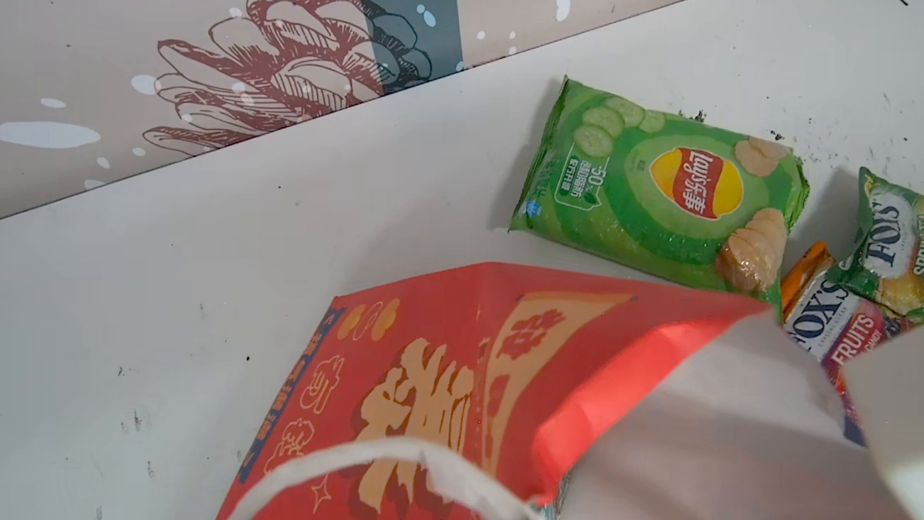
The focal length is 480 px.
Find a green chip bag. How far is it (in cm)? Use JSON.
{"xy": [679, 197], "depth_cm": 38.1}
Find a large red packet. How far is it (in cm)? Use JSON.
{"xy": [495, 360], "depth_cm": 11.6}
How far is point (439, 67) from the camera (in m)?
0.495
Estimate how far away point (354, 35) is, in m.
0.435
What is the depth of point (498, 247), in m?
0.419
